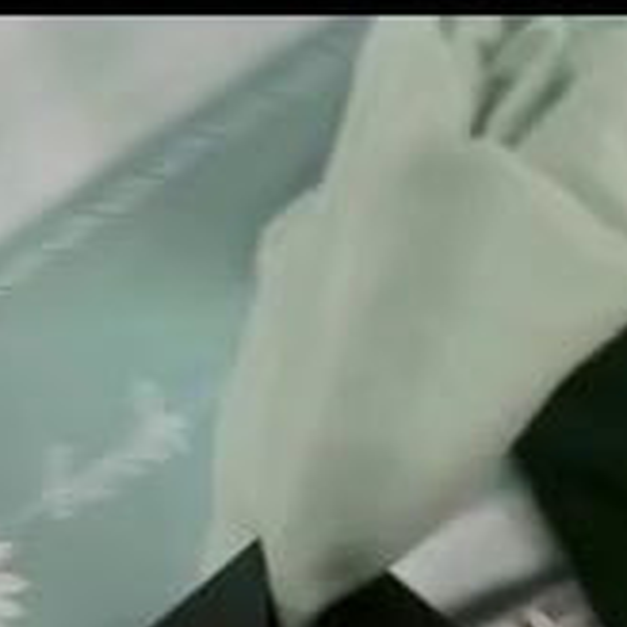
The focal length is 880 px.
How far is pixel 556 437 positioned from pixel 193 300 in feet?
0.68

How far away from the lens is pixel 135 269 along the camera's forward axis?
0.49 m

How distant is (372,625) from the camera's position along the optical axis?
142mm

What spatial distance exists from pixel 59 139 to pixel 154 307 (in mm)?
104

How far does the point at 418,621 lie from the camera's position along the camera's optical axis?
0.475 feet

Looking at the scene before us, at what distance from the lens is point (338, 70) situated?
457 mm

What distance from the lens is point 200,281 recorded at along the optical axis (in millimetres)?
483

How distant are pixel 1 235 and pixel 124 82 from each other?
0.11 meters

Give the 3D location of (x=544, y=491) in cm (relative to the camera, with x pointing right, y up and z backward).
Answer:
(11.8, -9.1, -44.4)

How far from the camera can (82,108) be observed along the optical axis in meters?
0.48

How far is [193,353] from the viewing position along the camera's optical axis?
0.49m

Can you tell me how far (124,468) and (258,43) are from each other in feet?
0.81

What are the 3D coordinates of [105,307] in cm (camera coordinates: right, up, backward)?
(-11.7, 0.3, -49.2)

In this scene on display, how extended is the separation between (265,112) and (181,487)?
0.21 metres

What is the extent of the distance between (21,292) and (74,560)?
0.538ft

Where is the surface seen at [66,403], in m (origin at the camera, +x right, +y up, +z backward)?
(-0.143, -0.052, -0.502)

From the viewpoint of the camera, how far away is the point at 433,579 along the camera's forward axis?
467mm

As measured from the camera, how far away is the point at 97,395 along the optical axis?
0.50 m
